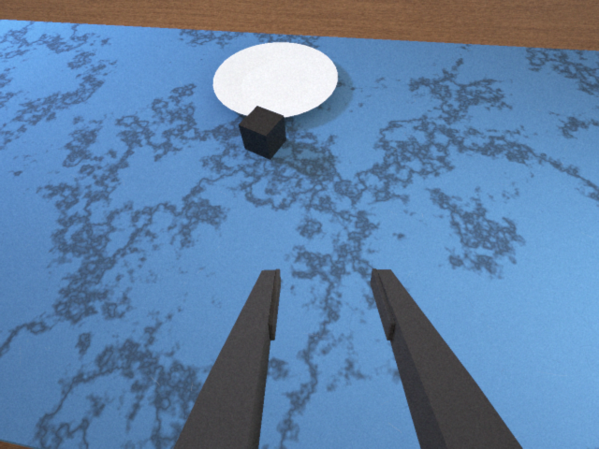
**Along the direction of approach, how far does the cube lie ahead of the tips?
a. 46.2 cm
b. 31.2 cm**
b

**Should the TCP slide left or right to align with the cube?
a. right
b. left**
b

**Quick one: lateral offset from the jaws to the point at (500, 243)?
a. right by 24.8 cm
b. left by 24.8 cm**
a

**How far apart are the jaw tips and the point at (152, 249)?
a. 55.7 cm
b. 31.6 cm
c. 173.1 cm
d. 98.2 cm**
b

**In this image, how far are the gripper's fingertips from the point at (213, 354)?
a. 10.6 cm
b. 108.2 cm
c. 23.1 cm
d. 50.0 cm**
c

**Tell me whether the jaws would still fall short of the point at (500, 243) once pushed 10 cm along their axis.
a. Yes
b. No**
a

